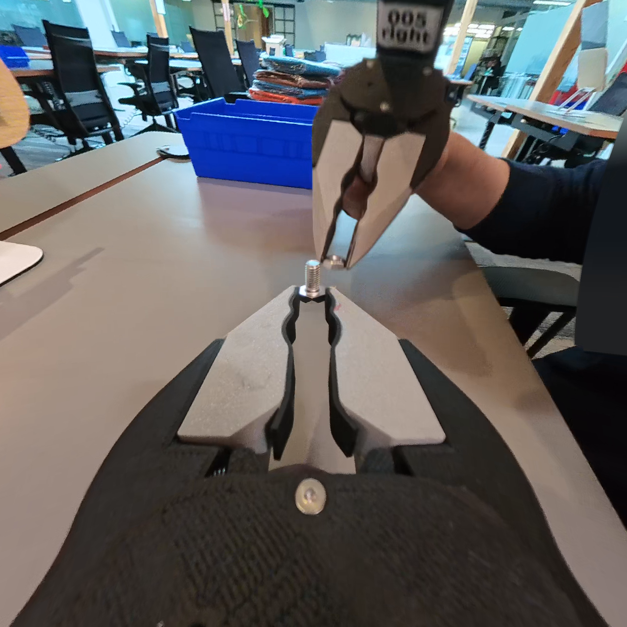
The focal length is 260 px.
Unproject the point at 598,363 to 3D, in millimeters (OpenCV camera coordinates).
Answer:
(264, 46, 244)

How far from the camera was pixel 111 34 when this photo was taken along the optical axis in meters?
4.548

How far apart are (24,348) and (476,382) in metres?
0.363

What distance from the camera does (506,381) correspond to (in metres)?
0.214

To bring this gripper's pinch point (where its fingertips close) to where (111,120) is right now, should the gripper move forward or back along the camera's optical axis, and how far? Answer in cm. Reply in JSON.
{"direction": "forward", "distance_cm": 232.2}

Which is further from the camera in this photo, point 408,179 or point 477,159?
point 477,159

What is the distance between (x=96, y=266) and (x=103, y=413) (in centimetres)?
19.3

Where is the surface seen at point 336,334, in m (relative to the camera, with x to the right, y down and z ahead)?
(0.009, 0.008, 0.102)

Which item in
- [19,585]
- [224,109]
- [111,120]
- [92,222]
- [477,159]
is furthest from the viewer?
[111,120]

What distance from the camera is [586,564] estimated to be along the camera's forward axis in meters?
0.136

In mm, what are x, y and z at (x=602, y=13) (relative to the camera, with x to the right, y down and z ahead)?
(1766, -1832, 1608)

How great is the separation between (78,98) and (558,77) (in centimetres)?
485.6

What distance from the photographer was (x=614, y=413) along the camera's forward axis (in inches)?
8.37

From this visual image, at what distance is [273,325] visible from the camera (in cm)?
10.1

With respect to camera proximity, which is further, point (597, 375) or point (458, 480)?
point (597, 375)

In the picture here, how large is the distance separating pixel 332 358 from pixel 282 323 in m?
0.025

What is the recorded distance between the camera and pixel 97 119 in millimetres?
2324

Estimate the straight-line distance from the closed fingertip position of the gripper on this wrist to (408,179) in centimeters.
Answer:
9.6

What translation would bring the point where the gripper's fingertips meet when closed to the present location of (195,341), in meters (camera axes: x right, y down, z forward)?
(-0.100, 0.039, 0.072)

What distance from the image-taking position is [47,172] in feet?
1.582

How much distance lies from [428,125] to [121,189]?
0.489m

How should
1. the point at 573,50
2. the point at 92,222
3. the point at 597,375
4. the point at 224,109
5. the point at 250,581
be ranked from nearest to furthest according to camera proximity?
the point at 250,581, the point at 597,375, the point at 92,222, the point at 224,109, the point at 573,50

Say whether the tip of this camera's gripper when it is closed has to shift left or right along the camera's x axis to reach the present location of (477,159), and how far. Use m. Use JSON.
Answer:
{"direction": "right", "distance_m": 0.173}

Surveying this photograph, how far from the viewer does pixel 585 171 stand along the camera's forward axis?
0.303 metres

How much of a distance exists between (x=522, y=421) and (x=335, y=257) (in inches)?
7.05

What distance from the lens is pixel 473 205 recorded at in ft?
0.997

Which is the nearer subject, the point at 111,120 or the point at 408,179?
the point at 408,179
